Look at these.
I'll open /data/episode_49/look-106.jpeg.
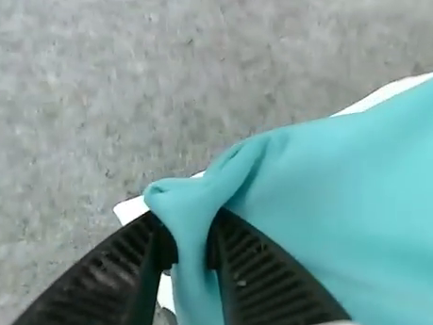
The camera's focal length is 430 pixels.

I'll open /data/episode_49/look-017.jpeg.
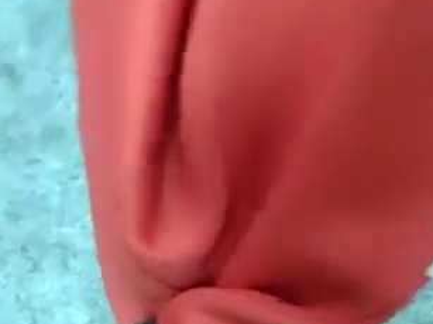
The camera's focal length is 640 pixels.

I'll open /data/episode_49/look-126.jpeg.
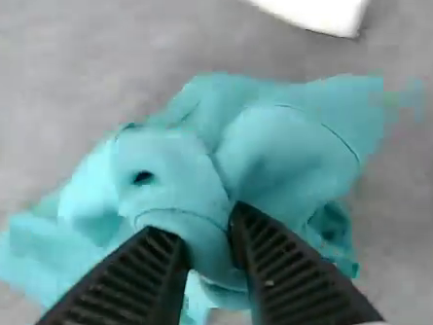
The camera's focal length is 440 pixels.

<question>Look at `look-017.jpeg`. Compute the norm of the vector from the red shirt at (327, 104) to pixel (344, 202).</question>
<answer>roughly 2.0 cm</answer>
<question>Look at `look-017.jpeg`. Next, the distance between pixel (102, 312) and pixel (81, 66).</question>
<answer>I'd say 6.5 cm.</answer>
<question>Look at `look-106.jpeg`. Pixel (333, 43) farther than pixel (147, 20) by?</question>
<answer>It's 3.2 cm farther away.</answer>
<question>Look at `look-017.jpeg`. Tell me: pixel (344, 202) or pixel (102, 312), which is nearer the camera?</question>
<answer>That's pixel (344, 202).</answer>
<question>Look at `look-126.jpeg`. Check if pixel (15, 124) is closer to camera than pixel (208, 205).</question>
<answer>no</answer>
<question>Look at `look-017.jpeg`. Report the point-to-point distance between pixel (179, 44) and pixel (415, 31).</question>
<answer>Roughly 4.1 cm.</answer>
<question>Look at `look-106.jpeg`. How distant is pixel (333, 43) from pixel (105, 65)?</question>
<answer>Straight line: 12.6 cm.</answer>
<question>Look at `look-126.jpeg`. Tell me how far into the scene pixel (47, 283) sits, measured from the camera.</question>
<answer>I'd estimate 27.8 cm.</answer>
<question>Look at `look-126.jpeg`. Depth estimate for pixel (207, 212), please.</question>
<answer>Roughly 12.6 cm from the viewpoint.</answer>
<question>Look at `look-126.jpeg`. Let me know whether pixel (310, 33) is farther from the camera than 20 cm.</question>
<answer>yes</answer>
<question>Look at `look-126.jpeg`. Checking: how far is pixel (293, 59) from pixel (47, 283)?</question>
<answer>Around 22.1 cm, point to point.</answer>
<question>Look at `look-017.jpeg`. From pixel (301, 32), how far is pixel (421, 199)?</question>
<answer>Around 4.1 cm, point to point.</answer>
